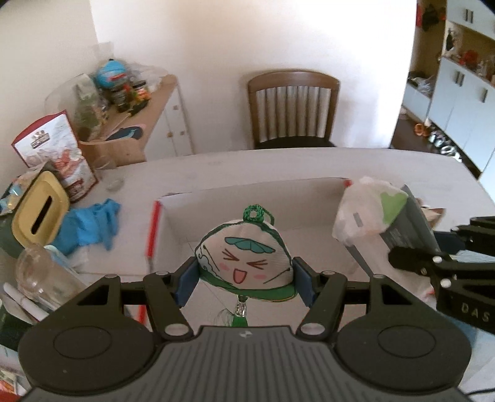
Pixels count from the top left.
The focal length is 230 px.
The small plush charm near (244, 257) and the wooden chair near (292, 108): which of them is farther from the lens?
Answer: The wooden chair, by depth.
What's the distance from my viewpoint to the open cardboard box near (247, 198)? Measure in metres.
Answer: Maybe 0.328 m.
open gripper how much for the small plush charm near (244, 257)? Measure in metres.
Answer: Close to 0.054 m.
